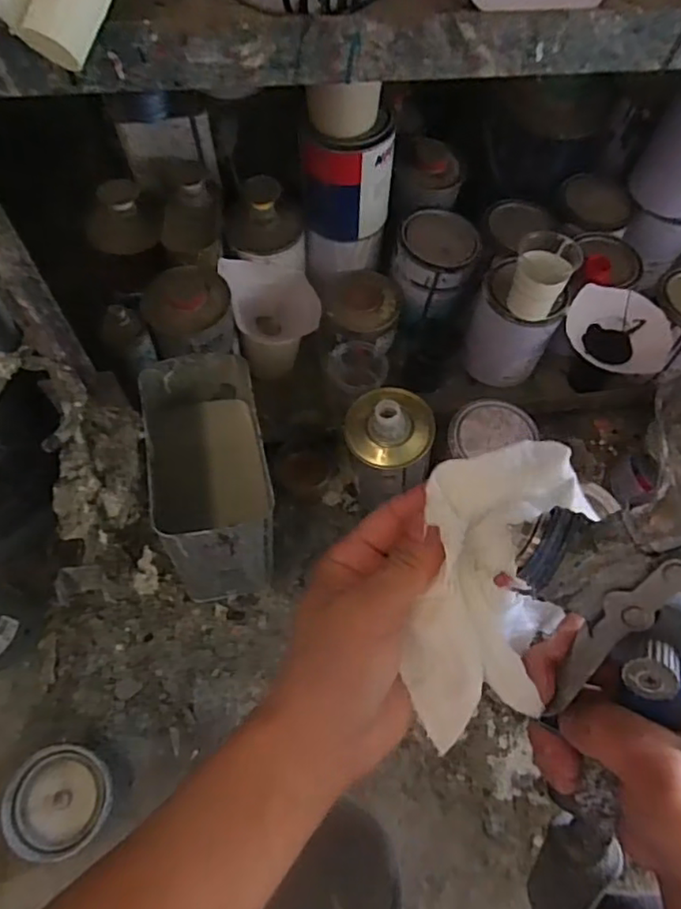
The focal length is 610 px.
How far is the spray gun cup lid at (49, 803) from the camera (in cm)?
62.1
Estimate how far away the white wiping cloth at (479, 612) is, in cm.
28.2
